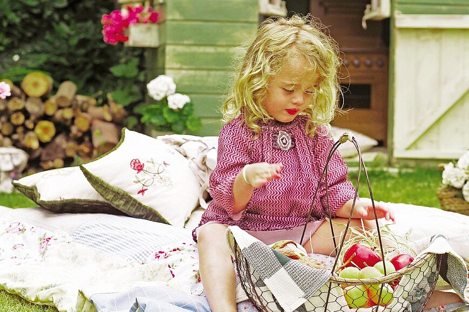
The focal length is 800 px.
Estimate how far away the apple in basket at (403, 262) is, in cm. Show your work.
Endpoints: (394, 268), (413, 257)
Real size ~ 6.3 cm
Size in the image = sqrt((413 - 394)**2 + (268 - 257)**2) = 22 px
Depth = focal length * real size / size in the image = 800 * 6.3 / 22 = 229.1 cm
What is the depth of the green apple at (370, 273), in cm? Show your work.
Endpoints: (359, 276), (383, 275)
Real size ~ 6.9 cm
Size in the image = sqrt((383 - 359)**2 + (276 - 275)**2) = 24 px
Depth = focal length * real size / size in the image = 800 * 6.9 / 24 = 230.0 cm
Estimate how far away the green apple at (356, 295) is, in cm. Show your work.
Endpoints: (344, 296), (368, 296)
Real size ~ 6.7 cm
Size in the image = 368 - 344 = 24 px
Depth = focal length * real size / size in the image = 800 * 6.7 / 24 = 223.3 cm
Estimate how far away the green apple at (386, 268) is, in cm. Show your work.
Endpoints: (374, 267), (394, 267)
Real size ~ 5.9 cm
Size in the image = 394 - 374 = 20 px
Depth = focal length * real size / size in the image = 800 * 5.9 / 20 = 236.0 cm
